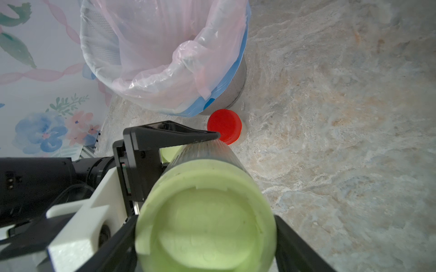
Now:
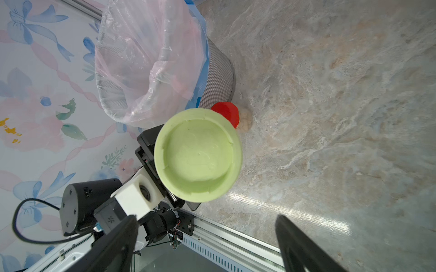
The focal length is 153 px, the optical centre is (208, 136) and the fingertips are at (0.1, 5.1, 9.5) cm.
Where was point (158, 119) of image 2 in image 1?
[158, 104]
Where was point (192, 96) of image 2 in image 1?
[207, 95]
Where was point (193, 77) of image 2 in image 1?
[218, 75]
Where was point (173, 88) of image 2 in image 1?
[194, 79]
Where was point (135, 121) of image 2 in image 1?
[129, 96]
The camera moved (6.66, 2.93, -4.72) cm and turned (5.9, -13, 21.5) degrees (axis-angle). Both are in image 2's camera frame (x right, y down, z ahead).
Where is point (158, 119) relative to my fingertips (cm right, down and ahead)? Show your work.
In image 1: (158, 104)
Lens distortion: small
Without the rotation = (158, 104) rotated by (-5.9, 13, -21.5) degrees = (189, 134)
Parallax in x = 189 − 158 = 31 px
Pixels from centre = 189 − 208 = -19 px
Depth = (focal length × move right − pixels from centre × move ahead) / parallax = (153 × 6.66 − (-19) × (-4.72)) / 31 = (1018.98 − 89.68) / 31 = 929.3 / 31 = 30.0 cm
Right of the camera ≈ -9.7 cm
Down from the camera ≈ -3.0 cm
From the fingertips = (right, down, depth) − fingertips = (-9.7, -3.0, 30.0) − (0.1, 5.1, 9.5) = (-9.8, -8.1, 20.5) cm
Would closing now pinch that exact spot? no
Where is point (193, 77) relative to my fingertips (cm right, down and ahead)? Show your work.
In image 1: (218, 75)
Lens distortion: small
Without the rotation = (218, 75) rotated by (-5.9, 13, -21.5) degrees = (232, 85)
Parallax in x = 232 − 193 = 39 px
Pixels from centre = 232 − 208 = 24 px
Depth = (focal length × move right − pixels from centre × move ahead) / parallax = (153 × 6.66 − 24 × (-4.72)) / 39 = (1018.98 − (-113.28)) / 39 = 1132.26 / 39 = 29.0 cm
Right of the camera ≈ -2.9 cm
Down from the camera ≈ -10.5 cm
From the fingertips = (right, down, depth) − fingertips = (-2.9, -10.5, 29.0) − (0.1, 5.1, 9.5) = (-3.0, -15.6, 19.5) cm
Would closing now pinch that exact spot? no
